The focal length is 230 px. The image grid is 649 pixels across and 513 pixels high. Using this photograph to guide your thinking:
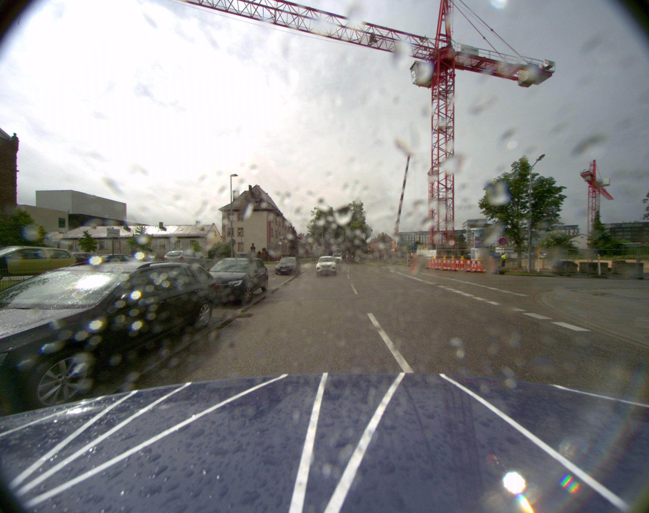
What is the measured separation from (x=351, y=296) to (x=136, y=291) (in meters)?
6.61

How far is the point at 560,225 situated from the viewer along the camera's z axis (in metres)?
17.4

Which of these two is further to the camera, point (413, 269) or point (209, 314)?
point (413, 269)

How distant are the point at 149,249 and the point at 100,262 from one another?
3301 centimetres

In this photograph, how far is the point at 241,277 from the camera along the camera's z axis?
7889 millimetres

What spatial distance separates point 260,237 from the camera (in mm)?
50575

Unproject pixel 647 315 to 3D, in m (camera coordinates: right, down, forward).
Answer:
(8.07, 1.42, 5.71)

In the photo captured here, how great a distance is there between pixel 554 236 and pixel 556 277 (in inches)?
1778

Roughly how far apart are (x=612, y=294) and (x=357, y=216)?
5615cm

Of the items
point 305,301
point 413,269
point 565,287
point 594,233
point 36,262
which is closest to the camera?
point 305,301

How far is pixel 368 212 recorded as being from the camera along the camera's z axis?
63.6m

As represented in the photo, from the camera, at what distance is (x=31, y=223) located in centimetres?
2834

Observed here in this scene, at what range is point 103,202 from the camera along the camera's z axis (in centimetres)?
7776

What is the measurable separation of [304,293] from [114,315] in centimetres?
757

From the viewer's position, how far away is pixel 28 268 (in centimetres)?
937

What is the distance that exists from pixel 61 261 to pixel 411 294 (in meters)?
15.7

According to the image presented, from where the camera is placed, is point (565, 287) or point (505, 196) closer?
point (565, 287)

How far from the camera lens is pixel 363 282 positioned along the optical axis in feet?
42.4

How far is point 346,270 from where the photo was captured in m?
23.5

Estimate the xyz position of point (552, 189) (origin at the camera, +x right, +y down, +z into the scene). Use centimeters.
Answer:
(1718, -522, 1728)

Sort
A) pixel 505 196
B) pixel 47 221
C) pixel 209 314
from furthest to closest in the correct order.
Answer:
pixel 47 221 → pixel 505 196 → pixel 209 314

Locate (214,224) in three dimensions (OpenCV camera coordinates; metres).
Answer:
(-26.45, -8.28, 54.19)

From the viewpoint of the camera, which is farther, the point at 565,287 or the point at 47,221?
the point at 47,221
